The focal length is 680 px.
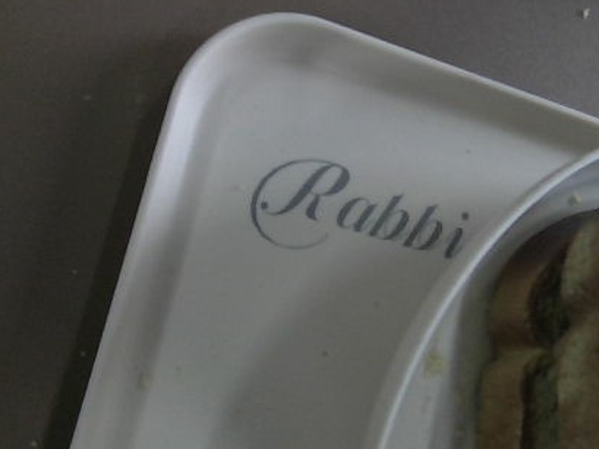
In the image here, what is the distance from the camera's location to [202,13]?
0.20 metres

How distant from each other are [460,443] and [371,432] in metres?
0.02

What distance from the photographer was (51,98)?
0.597 feet

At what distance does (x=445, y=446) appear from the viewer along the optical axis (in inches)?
6.68

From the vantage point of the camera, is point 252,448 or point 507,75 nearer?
point 252,448

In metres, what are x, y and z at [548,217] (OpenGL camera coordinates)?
(0.066, 0.002, -0.180)

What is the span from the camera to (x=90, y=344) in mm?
180

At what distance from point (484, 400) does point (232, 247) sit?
77 millimetres

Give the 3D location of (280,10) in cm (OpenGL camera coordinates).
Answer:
(-0.6, 6.4, -20.1)

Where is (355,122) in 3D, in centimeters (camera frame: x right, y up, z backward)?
(1.7, 3.1, -20.4)

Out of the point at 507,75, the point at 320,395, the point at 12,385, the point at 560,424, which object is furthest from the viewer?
the point at 507,75

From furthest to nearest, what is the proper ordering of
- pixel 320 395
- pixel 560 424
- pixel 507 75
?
pixel 507 75
pixel 320 395
pixel 560 424

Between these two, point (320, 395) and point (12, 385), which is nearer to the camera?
point (12, 385)

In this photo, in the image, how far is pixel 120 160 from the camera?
0.18m

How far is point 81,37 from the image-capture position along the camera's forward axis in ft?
0.61

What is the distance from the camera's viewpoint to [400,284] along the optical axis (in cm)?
20.4

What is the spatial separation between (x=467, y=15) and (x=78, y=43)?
0.398 ft

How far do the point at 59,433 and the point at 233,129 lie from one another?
0.305ft

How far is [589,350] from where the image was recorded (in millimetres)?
151

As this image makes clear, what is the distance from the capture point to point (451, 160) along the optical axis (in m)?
0.21

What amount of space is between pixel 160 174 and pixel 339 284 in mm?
60

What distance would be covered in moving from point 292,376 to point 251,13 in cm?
10.6

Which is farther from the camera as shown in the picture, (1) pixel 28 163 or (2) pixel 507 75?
(2) pixel 507 75
